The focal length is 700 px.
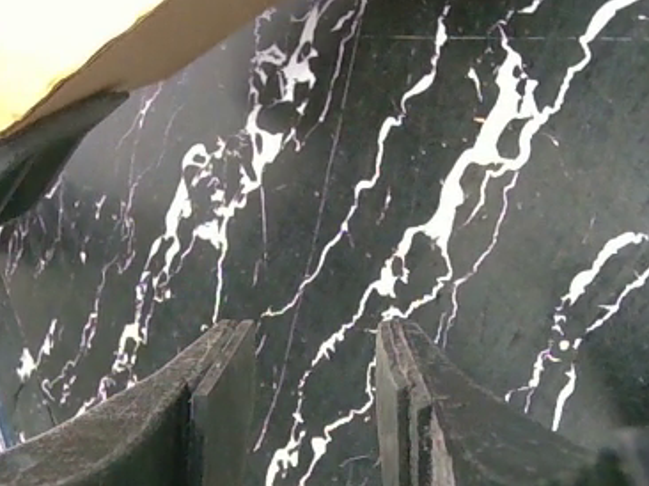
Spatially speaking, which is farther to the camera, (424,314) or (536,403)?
(424,314)

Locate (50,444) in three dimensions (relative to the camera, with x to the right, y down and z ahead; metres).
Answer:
(-0.032, 0.024, 0.082)

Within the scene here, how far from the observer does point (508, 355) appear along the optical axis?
0.669 ft

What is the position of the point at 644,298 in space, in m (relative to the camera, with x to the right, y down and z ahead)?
(0.082, 0.014, 0.176)

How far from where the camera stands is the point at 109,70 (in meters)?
0.222

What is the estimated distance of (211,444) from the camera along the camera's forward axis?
4.17 inches

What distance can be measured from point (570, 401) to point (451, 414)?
0.114m

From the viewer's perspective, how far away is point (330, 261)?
0.857ft

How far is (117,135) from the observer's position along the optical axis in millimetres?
392

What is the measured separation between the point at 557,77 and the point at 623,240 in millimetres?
51

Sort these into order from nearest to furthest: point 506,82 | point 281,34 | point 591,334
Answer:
1. point 591,334
2. point 506,82
3. point 281,34

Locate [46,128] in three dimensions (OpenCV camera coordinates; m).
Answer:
(-0.096, -0.040, 0.246)

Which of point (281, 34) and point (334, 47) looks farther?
point (281, 34)

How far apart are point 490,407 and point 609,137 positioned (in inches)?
4.66

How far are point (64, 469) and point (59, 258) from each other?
1.291 ft

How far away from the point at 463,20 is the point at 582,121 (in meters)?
0.056

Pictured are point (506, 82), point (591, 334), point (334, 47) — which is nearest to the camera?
point (591, 334)

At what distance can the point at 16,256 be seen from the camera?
49.4cm

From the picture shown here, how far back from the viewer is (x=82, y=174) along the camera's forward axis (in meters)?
0.424

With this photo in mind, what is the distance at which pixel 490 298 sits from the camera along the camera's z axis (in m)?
0.210

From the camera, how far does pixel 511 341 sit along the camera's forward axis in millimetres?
203

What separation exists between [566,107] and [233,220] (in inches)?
6.27

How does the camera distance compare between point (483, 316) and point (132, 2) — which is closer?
point (132, 2)
